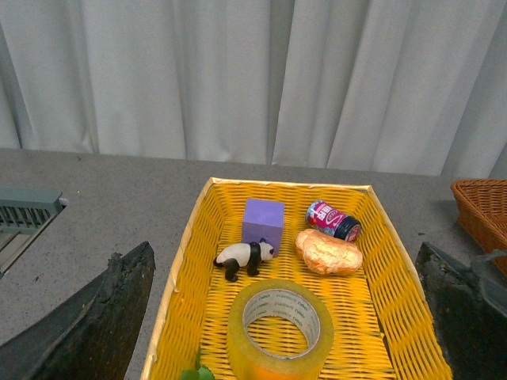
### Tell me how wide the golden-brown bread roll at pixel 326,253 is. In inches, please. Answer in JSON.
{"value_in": 2}

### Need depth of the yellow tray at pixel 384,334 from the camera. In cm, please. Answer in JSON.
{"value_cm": 38}

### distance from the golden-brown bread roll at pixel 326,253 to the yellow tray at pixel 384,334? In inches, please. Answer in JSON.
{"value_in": 5}

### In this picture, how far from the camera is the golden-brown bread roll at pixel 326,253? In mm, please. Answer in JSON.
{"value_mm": 425}

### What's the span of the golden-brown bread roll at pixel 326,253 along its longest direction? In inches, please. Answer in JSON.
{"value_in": 4}

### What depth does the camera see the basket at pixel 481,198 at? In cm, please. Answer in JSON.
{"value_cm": 58}

